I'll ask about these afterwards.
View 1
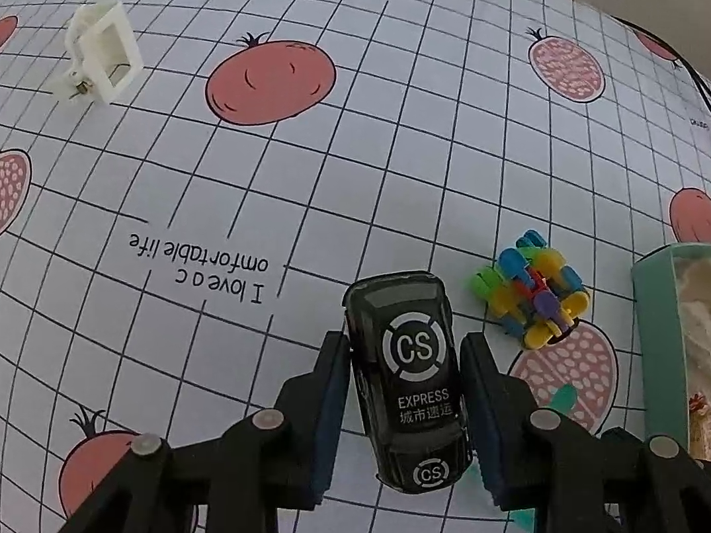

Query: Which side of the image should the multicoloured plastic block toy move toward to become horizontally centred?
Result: Left
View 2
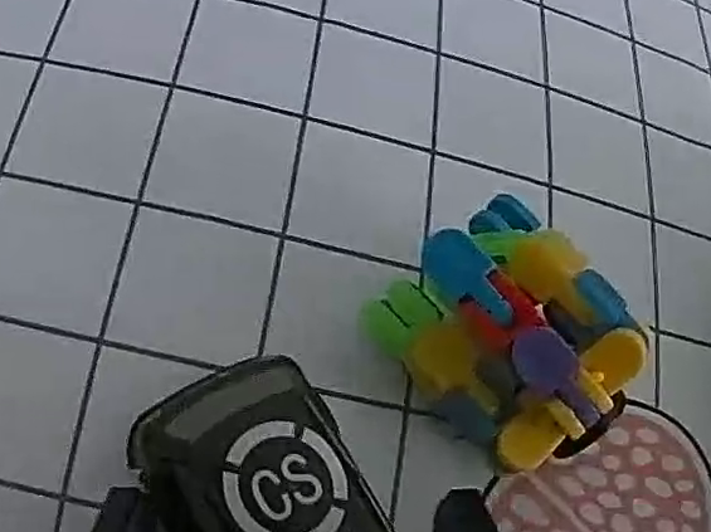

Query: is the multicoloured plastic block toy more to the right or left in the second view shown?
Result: Right
